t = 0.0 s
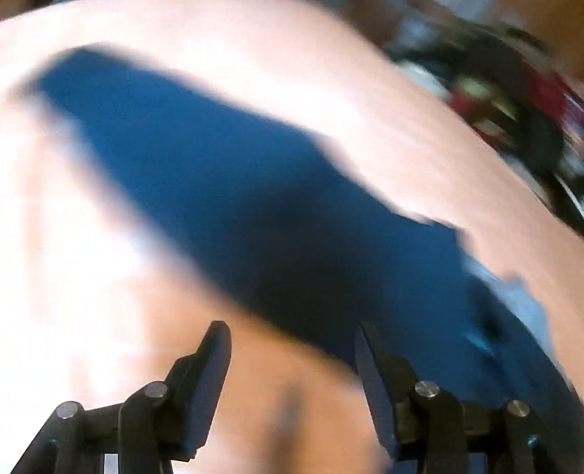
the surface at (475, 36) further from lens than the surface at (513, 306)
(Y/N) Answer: Y.
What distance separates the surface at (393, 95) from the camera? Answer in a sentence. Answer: The distance from the camera to the surface at (393, 95) comes out to 0.612 meters.
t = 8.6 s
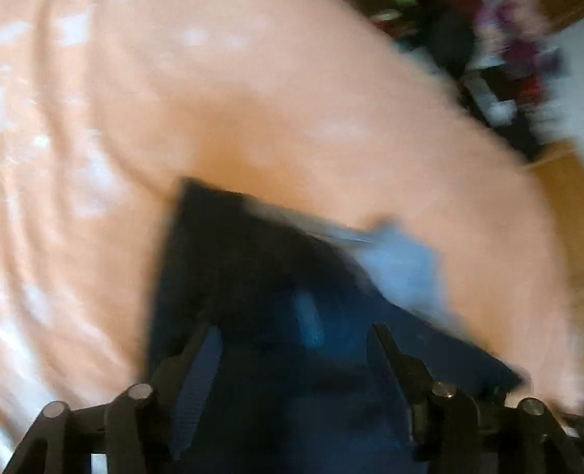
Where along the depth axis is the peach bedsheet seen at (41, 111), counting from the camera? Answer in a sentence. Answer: As far as I can tell, the peach bedsheet seen at (41, 111) is 0.143 meters from the camera.
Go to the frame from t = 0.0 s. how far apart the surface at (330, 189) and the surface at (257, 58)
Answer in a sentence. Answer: Measured in 3D, the distance from the surface at (330, 189) to the surface at (257, 58) is 0.226 meters.
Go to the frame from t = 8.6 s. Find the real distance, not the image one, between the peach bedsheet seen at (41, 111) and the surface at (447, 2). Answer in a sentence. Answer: The estimated distance from the surface at (447, 2) to the peach bedsheet seen at (41, 111) is 1.372 meters.
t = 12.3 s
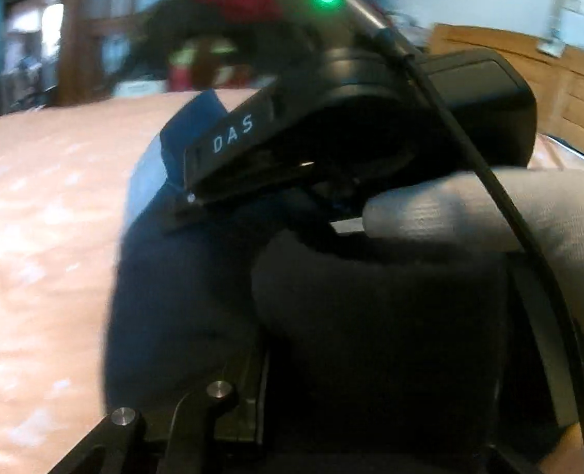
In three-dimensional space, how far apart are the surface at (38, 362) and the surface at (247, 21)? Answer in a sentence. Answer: The surface at (38, 362) and the surface at (247, 21) are 1.438 meters apart.
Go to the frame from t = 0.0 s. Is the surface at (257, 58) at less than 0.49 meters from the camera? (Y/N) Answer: Y.
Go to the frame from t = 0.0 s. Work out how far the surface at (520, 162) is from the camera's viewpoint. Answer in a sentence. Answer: In camera coordinates, the surface at (520, 162) has a depth of 1.188 meters.
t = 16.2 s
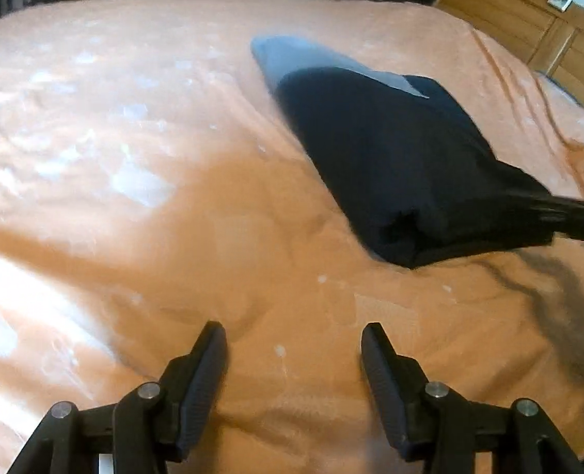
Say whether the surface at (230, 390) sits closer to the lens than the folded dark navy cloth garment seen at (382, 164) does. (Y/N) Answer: Y.
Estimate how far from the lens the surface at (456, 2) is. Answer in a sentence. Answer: The distance from the camera to the surface at (456, 2) comes out to 1.013 meters.
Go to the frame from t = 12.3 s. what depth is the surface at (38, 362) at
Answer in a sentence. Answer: From the lens, the surface at (38, 362) is about 0.147 meters away.
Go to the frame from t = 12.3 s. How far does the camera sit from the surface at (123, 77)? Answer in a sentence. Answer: The photo places the surface at (123, 77) at a depth of 1.194 meters.
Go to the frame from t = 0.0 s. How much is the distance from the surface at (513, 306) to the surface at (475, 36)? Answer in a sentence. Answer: From the surface at (513, 306) to the surface at (475, 36) it is 1.338 meters.
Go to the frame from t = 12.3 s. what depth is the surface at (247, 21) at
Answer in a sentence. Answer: The depth of the surface at (247, 21) is 1.154 meters.
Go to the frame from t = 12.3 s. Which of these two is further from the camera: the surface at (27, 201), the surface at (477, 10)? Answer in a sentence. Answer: From the camera's viewpoint, the farther of the surface at (27, 201) and the surface at (477, 10) is the surface at (477, 10).
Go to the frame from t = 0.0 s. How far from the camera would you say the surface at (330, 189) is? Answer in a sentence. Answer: Along the camera's viewing axis, the surface at (330, 189) is 0.260 meters out.
